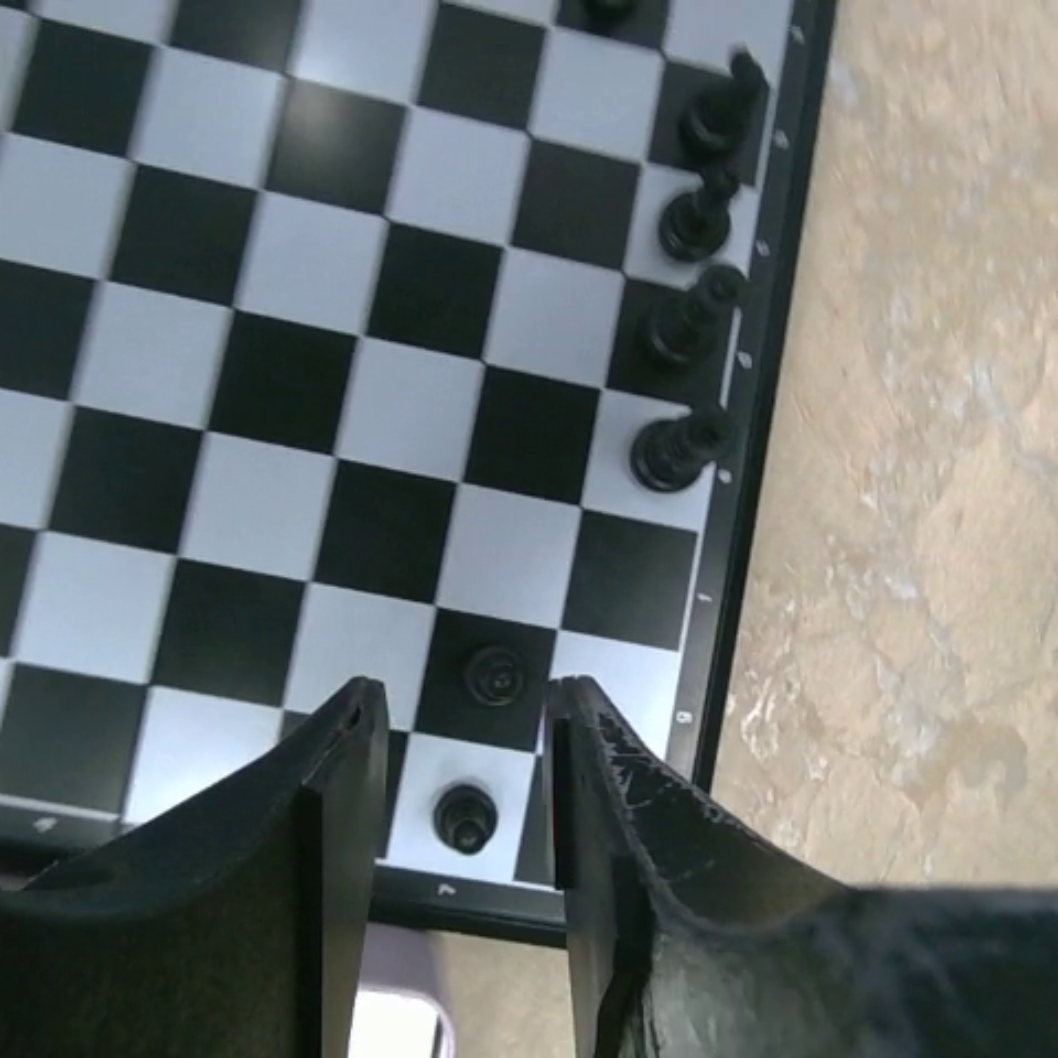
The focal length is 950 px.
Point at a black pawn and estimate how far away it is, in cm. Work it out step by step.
Position in the image: (697, 225)
Endpoints: (667, 252), (739, 181)
Size in pixels = √((739 − 667)² + (252 − 181)²) = 101 px
Physical size ≈ 2.6 cm
Distance = focal length × physical size / size in pixels = 950 × 2.6 / 101 = 24.5 cm
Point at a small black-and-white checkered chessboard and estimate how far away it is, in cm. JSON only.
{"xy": [270, 384], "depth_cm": 23.5}
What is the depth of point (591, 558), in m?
0.242
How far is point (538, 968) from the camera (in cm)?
24.9
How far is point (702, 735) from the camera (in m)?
0.242
